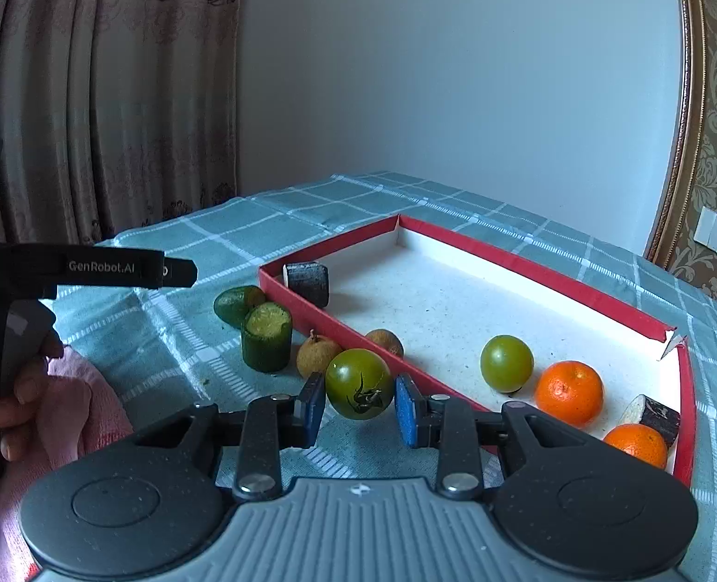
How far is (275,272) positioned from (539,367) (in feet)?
0.689

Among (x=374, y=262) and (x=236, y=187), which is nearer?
(x=374, y=262)

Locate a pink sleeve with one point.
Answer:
(61, 406)

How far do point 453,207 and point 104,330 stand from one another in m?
0.490

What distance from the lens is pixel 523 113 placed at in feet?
2.216

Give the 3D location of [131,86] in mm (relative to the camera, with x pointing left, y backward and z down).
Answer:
(538, -585, -488)

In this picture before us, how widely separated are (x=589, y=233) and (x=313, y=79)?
33.32 inches

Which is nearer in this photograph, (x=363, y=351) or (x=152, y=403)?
(x=363, y=351)

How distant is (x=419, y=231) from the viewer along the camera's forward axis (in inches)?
14.24

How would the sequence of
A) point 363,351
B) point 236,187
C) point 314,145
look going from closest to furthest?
point 363,351
point 314,145
point 236,187

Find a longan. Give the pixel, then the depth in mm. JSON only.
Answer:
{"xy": [317, 356], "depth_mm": 190}

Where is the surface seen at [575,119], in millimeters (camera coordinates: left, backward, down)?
(-502, -620, -401)

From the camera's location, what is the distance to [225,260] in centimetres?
32.8

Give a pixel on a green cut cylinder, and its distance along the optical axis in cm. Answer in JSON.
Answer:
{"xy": [267, 337], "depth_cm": 19.7}

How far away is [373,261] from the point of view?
0.340 metres

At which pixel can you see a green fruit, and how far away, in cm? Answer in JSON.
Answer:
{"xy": [233, 305], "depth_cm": 23.1}

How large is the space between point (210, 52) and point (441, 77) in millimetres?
696

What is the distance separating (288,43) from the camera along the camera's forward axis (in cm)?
82.2

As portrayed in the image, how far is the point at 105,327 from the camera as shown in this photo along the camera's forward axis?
0.221 m

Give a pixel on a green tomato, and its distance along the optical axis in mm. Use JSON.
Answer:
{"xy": [359, 382], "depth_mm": 131}

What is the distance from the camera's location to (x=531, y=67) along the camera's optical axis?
0.613 metres

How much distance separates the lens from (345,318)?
25.8 cm
